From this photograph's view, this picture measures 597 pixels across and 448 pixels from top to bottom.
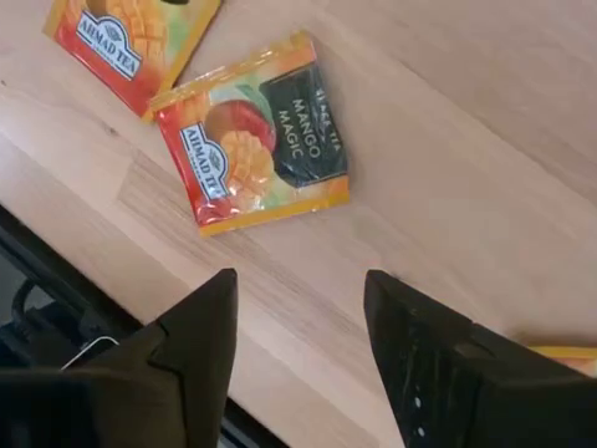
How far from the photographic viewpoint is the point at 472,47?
0.134 meters

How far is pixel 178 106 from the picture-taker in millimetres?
167

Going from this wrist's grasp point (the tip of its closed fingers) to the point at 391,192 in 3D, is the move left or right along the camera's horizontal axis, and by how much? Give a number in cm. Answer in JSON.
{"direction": "right", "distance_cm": 3.3}

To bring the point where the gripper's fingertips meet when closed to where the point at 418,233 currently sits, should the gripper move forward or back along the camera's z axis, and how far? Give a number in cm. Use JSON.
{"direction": "forward", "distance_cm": 5.0}

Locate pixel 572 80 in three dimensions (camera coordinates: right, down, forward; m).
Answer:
(0.084, -0.044, 0.130)

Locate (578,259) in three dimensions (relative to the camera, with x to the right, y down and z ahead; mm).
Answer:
(97, 12, 147)

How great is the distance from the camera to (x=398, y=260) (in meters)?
0.166

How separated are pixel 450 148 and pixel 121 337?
0.193m

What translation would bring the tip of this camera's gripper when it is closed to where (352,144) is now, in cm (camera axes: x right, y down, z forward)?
(1.8, -4.8, 4.6)

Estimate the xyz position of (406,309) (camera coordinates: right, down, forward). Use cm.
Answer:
(2.2, 1.7, 8.5)

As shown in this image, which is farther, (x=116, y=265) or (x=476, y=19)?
(x=116, y=265)

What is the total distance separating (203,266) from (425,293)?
10.3cm

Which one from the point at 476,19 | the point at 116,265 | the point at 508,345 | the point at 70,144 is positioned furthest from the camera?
the point at 116,265

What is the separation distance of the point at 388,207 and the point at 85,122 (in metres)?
0.148

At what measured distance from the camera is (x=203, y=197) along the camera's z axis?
0.584 ft

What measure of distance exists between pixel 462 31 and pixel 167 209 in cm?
14.1

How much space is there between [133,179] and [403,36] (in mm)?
134

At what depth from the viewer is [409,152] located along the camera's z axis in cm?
15.0

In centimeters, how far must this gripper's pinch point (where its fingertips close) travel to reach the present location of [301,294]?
7.7

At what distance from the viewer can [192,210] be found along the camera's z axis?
188mm

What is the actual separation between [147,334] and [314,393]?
0.156 m

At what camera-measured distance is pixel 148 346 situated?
6.3 cm

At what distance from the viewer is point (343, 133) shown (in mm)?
155

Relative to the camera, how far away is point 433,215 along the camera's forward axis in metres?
0.156

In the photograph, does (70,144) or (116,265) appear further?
(116,265)

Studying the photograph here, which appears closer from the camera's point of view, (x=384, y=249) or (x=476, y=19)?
(x=476, y=19)

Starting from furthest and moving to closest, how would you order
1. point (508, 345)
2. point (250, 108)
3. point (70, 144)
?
point (70, 144), point (250, 108), point (508, 345)
